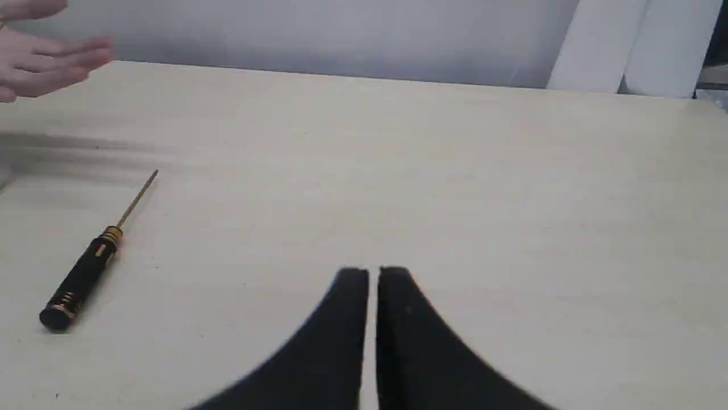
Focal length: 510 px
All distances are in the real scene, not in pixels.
A straight line from the spot at pixel (218, 327) to the spot at pixel (574, 253) would be 0.28 m long.
In camera coordinates, the spot at pixel (339, 384) has a depth of 0.07 m.
The camera is separated from the spot at pixel (61, 23) by 0.66 m.
